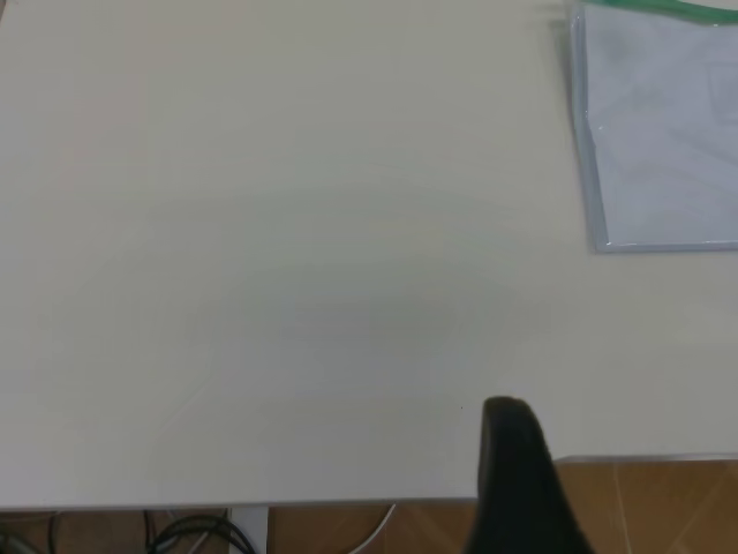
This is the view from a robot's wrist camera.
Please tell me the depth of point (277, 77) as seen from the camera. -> It's 55.4 cm away.
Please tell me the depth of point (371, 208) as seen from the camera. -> It's 50.9 cm away.
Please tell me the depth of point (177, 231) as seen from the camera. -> It's 49.6 cm away.
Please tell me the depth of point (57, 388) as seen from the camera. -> It's 44.8 cm away.
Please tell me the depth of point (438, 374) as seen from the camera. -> It's 45.8 cm away.
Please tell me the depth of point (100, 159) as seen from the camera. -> It's 51.9 cm away.
